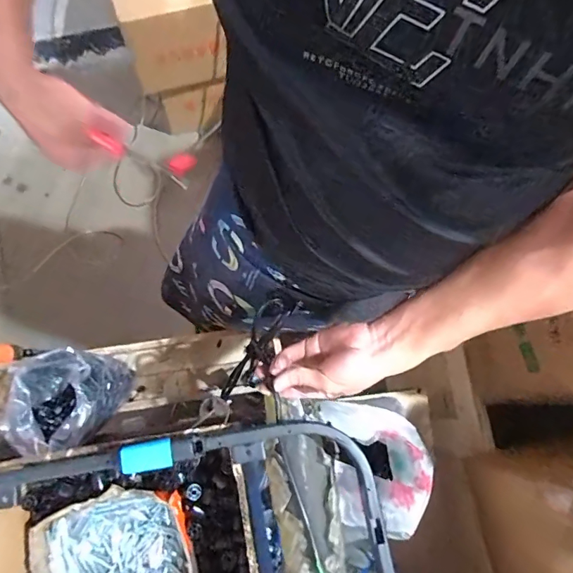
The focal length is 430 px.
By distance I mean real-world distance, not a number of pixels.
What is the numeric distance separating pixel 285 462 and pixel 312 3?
1.464ft

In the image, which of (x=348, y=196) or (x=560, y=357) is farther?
(x=560, y=357)

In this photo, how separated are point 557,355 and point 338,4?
1.693ft

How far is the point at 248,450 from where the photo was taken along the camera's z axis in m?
0.472

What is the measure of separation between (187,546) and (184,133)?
1337mm

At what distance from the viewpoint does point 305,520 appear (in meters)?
0.481

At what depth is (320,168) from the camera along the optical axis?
31.7 centimetres

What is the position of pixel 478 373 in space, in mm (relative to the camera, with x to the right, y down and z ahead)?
(313, 145, 725)

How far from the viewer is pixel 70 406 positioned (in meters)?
0.732

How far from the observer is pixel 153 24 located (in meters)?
1.194

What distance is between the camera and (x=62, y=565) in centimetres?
55.2

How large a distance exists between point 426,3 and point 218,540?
0.617m

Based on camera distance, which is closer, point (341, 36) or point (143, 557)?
point (341, 36)

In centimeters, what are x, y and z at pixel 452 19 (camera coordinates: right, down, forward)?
(7.2, -11.6, 20.2)

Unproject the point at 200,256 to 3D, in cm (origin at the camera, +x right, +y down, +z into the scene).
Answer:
(-13.1, -4.3, 64.4)

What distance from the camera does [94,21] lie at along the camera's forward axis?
1146 mm

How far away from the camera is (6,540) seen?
0.499 meters

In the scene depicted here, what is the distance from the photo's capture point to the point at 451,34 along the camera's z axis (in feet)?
0.678

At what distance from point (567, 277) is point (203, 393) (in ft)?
2.102

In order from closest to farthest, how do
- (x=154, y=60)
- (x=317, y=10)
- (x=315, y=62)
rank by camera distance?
(x=317, y=10)
(x=315, y=62)
(x=154, y=60)

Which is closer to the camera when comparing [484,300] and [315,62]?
[315,62]

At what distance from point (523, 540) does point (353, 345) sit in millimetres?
477

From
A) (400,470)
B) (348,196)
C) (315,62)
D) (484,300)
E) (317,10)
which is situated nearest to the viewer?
(317,10)
